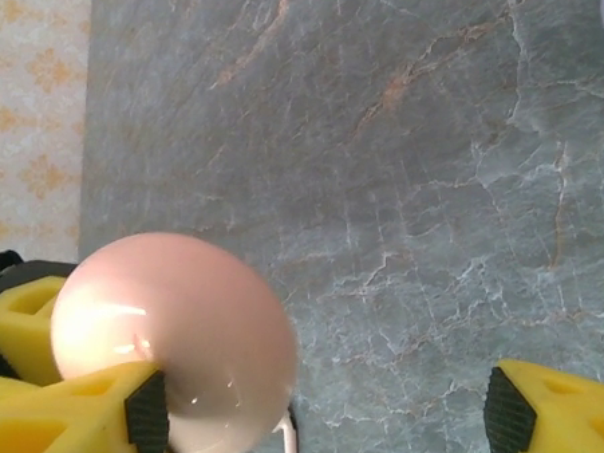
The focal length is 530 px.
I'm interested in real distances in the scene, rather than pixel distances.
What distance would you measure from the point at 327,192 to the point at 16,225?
0.582 meters

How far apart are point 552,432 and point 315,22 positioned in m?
0.246

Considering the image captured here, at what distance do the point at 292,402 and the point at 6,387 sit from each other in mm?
193

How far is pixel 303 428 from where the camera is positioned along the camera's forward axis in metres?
0.279

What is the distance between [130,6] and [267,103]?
1.008 feet

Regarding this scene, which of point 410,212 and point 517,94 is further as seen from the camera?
point 410,212

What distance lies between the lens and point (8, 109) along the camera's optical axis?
68.1 centimetres

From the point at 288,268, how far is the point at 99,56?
45.4 centimetres

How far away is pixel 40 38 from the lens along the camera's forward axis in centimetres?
69.4

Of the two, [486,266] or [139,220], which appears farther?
[139,220]

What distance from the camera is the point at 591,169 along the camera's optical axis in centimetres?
15.7

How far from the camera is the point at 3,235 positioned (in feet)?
2.267

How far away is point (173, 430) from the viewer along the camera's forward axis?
102 mm

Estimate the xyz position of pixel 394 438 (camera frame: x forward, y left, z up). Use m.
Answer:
(0.226, -0.039, -0.089)

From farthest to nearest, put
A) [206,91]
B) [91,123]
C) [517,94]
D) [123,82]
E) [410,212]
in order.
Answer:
[91,123]
[123,82]
[206,91]
[410,212]
[517,94]

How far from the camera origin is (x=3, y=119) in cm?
67.9

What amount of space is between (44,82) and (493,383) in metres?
0.752

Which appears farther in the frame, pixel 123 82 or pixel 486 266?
pixel 123 82

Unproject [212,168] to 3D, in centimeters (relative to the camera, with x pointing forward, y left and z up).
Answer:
(36.9, 6.3, 4.1)

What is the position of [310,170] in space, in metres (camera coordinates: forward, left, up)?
(0.275, -0.004, 0.029)

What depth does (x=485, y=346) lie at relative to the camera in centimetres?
18.9

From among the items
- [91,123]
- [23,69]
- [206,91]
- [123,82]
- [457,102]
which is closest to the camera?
[457,102]

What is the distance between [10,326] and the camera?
0.426 feet
